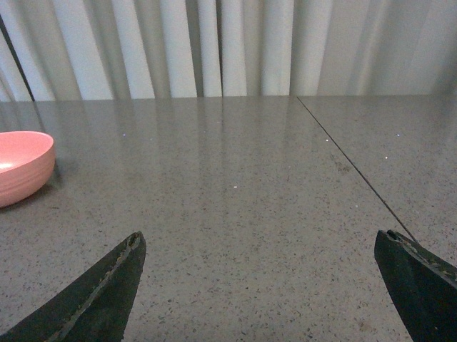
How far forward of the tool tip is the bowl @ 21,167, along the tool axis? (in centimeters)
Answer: 17.8 centimeters
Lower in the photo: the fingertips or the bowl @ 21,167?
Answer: The fingertips
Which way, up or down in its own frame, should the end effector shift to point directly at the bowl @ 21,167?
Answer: Down
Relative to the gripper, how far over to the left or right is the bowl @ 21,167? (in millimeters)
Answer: Left: 223 millimeters
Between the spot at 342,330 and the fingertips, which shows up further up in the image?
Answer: The fingertips
